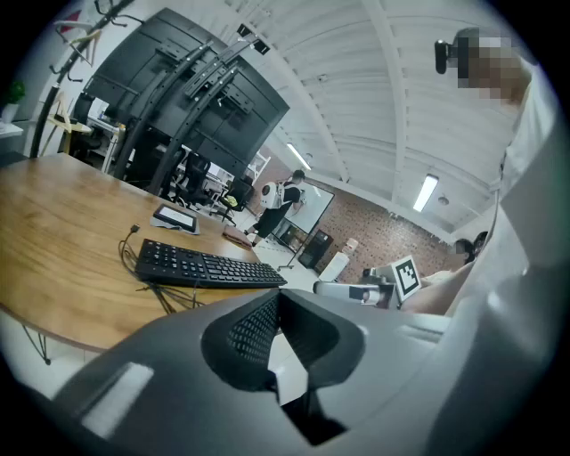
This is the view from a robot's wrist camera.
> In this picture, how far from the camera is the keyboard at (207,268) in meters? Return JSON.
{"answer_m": 0.30}
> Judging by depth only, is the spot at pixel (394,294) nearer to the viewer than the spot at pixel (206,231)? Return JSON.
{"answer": true}
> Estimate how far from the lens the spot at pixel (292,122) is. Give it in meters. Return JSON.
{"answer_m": 2.91}
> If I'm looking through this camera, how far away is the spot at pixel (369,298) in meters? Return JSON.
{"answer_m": 0.18}
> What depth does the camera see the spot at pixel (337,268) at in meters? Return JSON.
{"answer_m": 3.25}
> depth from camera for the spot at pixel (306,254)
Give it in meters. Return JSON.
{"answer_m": 3.67}
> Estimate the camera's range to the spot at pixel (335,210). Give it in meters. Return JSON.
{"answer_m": 4.12}
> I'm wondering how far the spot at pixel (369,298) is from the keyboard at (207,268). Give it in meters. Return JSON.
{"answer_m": 0.35}
